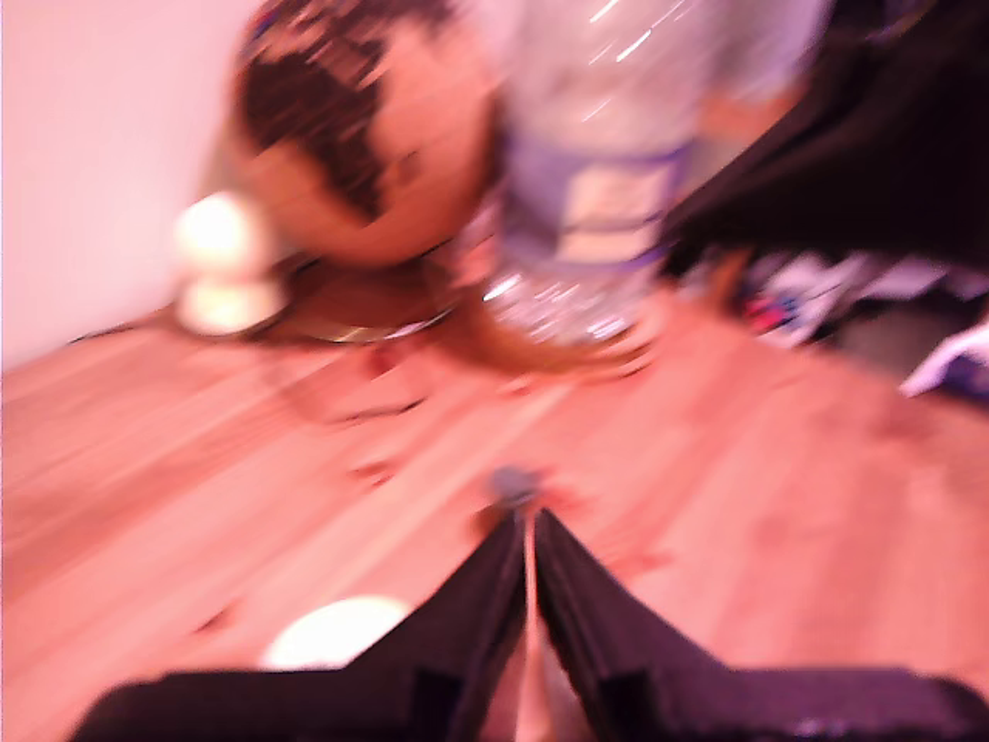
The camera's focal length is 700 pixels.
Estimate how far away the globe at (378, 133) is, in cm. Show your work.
Real size ~ 20.8 cm
Edges: (231, 133), (496, 133)
Size in pixels = 496 - 231 = 265 px
Distance = focal length * real size / size in pixels = 700 * 20.8 / 265 = 54.9 cm
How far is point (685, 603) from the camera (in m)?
0.445
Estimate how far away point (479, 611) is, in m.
0.093
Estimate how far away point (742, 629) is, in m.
0.433
